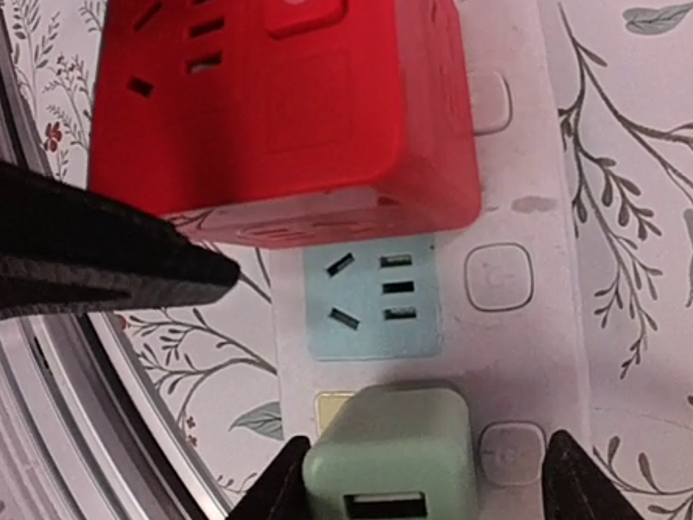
If a robot mixed up left and right and fetched what it thought was the left one of the white adapter located at 472,309 and the red cube adapter located at 282,103 in this image, which would it bring, the red cube adapter located at 282,103 or the white adapter located at 472,309?
A) the red cube adapter
B) the white adapter

B)

Which side of the red cube adapter located at 282,103, left or right from the camera's view, can a gripper come in from sideways with no risk of bumping the white adapter located at 472,309?
A) left
B) right

A)

A rope from the camera is just long enough to reach the red cube adapter located at 282,103. Would it reach the white adapter located at 472,309 too?
A) no
B) yes

A)

Measuring in pixels up from the bottom edge of the photo, is the white adapter located at 472,309 at a greater height than the red cube adapter located at 282,103?
A) yes
B) no

B)

